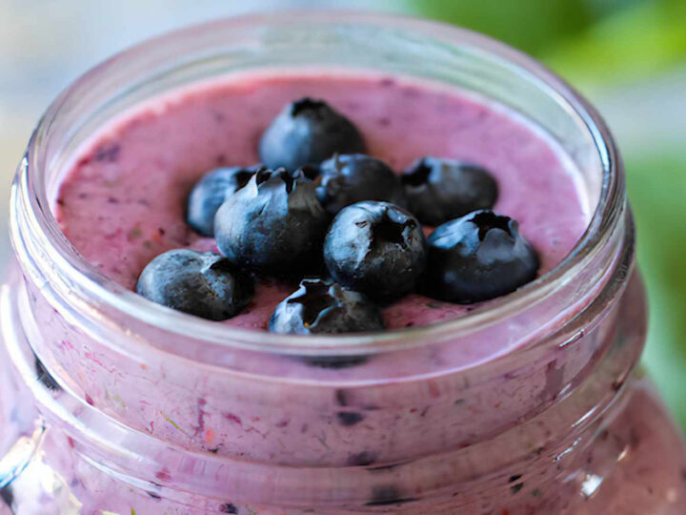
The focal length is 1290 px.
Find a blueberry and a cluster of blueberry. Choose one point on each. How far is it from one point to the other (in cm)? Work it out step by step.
Blueberry: at (195, 284), depth ~ 15.0 cm
Cluster of blueberry: at (343, 244), depth ~ 14.8 cm
Gap in the image plane ~ 1.8 cm
Depth gap = 15.0 - 14.8 = 0.2 cm
Total distance = sqrt(gap in the image plane**2 + depth gap**2) = sqrt(1.8**2 + 0.2**2) = 1.8 cm
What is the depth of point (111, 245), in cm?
16.4
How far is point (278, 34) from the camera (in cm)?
20.7
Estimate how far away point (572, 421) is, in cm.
15.7
